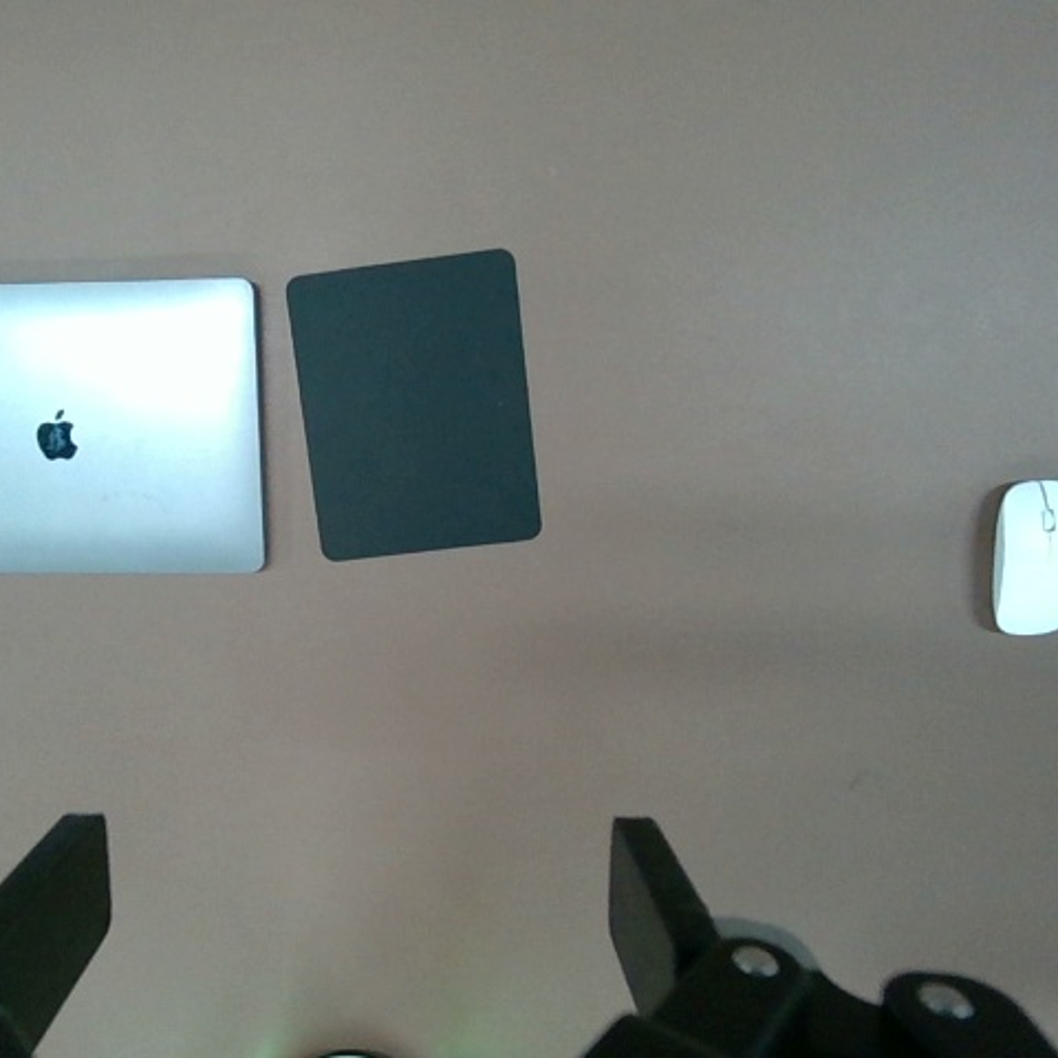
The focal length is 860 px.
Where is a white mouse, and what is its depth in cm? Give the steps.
Location: (1045, 538)
Opposite edges: (1040, 481), (1040, 633)
Apparent size = 633 - 481 = 152 px
Real size ~ 11.1 cm
Depth = focal length * real size / apparent size = 860 * 11.1 / 152 = 62.8 cm
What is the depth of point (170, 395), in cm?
61.7
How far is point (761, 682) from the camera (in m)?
0.642
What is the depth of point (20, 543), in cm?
64.3
